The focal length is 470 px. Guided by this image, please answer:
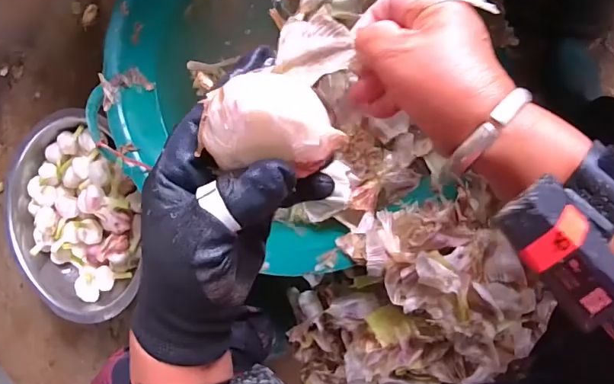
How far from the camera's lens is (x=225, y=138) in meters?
0.219

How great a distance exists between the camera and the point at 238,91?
212mm

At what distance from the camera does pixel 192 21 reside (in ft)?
2.252

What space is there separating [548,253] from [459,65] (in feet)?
0.328

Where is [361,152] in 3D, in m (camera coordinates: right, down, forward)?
(0.070, -0.051, 0.597)

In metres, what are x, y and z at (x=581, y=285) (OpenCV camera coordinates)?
(0.112, 0.041, 0.167)

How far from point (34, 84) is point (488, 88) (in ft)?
3.259

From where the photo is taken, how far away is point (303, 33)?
0.854ft

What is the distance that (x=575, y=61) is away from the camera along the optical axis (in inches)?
21.43

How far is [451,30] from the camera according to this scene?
21.8 centimetres

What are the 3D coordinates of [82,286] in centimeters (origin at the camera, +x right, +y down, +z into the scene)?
(-40.8, 17.0, 76.2)

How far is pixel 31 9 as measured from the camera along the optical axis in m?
0.882

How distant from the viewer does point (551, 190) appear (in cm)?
17.1

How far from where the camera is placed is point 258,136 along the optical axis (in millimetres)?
215
